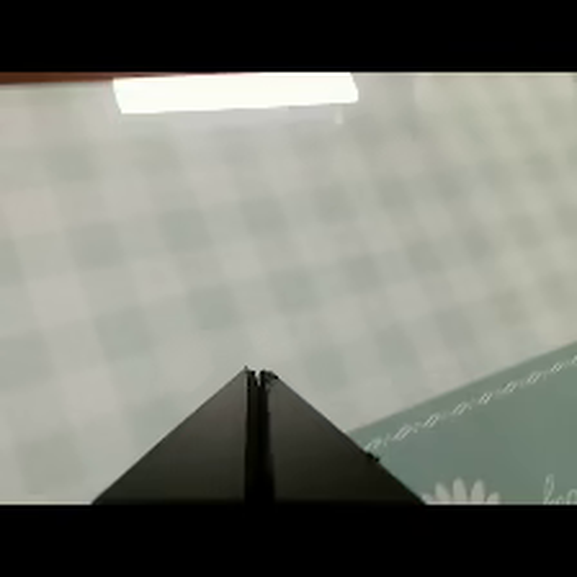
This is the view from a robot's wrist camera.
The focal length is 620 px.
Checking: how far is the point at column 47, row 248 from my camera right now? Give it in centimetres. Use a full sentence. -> The range from the camera to the point at column 47, row 248 is 48.0 centimetres.
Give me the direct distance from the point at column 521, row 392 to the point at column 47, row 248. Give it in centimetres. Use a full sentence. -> The estimated distance from the point at column 47, row 248 to the point at column 521, row 392 is 46.2 centimetres.
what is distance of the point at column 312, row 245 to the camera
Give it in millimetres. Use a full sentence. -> The point at column 312, row 245 sits 579 millimetres from the camera.
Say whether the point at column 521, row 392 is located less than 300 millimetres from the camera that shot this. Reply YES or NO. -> NO.
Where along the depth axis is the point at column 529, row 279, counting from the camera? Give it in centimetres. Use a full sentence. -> The point at column 529, row 279 sits 67.4 centimetres from the camera.
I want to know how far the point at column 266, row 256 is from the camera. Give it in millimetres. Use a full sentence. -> The z-distance from the camera to the point at column 266, row 256 is 557 millimetres.
